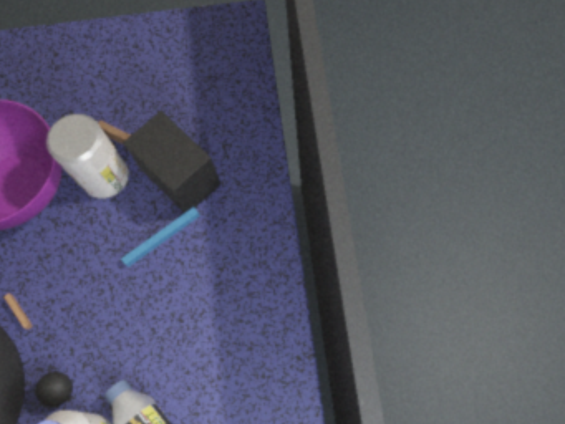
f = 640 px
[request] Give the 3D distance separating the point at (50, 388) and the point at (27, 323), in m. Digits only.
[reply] 0.101
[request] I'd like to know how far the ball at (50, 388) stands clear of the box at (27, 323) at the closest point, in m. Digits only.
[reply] 0.071
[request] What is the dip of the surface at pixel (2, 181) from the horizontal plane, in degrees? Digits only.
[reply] 0
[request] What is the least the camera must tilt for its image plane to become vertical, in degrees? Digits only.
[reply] 69
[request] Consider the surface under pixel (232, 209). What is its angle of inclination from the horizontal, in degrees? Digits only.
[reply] 0
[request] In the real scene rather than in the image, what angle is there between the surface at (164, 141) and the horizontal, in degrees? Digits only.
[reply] 0
